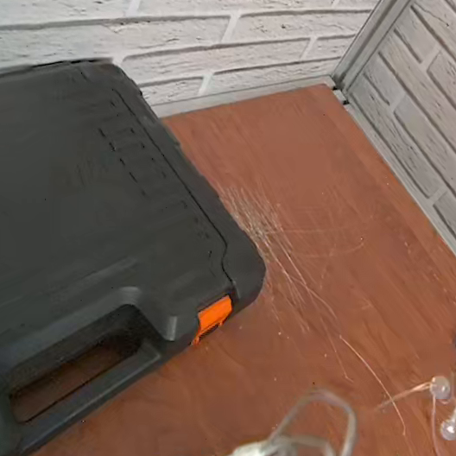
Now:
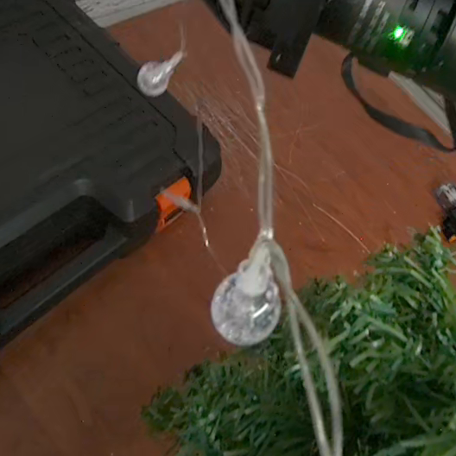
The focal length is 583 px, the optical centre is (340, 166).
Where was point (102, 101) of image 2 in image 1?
[158, 204]
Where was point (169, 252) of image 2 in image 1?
[194, 371]
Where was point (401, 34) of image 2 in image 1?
moved
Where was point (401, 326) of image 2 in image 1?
out of view
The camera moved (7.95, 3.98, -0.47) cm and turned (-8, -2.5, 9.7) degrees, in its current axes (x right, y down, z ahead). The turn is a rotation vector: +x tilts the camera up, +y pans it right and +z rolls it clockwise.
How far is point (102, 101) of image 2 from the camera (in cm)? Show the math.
Match in image 1: (158, 204)
Lens distortion: small
Without the rotation = (158, 204) rotated by (8, 2.5, -9.7) degrees = (188, 150)
Parallax in x = 188 - 102 = 86 px
Pixels from centre = 188 - 340 = -152 px
Depth = (focal length · move right - pixels from centre · move ahead) / parallax = (583 · 7.95 - (-152) · (-0.47)) / 86 = (4634.85 - 71.44) / 86 = 4563.41 / 86 = 53.1 cm
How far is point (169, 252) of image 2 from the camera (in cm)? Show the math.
Match in image 1: (194, 371)
Lens distortion: small, but non-square pixels can throw off triangulation
Estimated depth ≈ 56.3 cm
